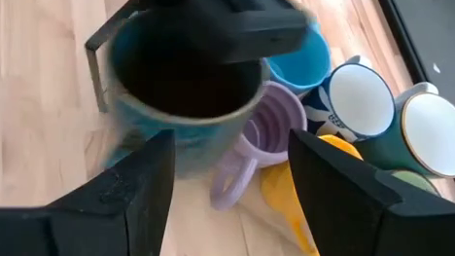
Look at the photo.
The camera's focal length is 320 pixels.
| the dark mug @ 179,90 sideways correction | Left: 3.1 cm |
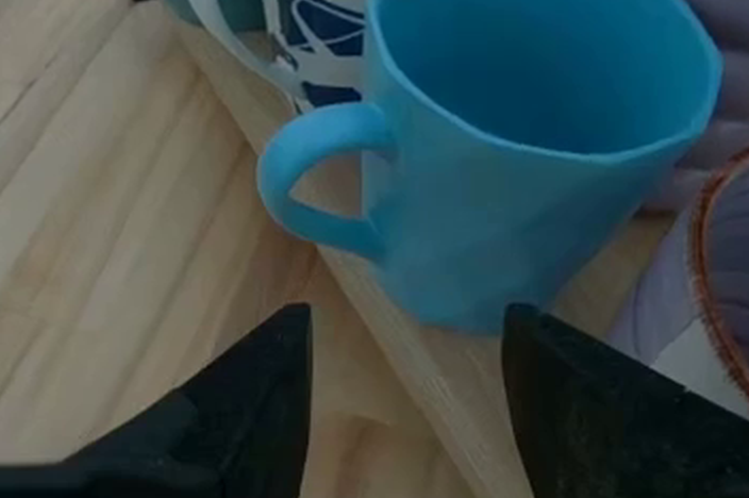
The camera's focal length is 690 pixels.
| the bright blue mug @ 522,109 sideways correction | Right: 4.3 cm |
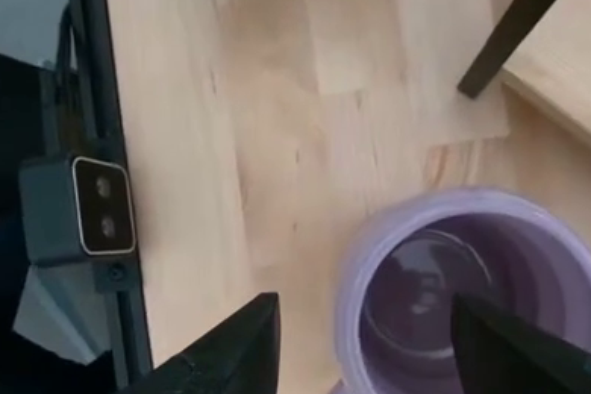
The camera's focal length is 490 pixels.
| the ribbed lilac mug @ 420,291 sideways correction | Right: 3.7 cm |
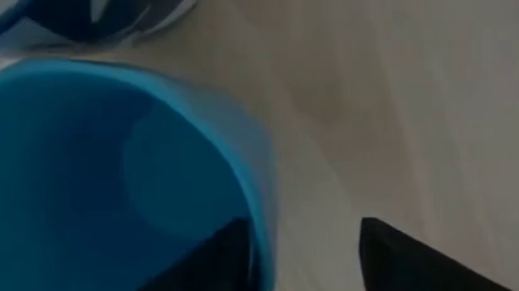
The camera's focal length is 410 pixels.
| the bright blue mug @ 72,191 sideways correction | Left: 8.1 cm |
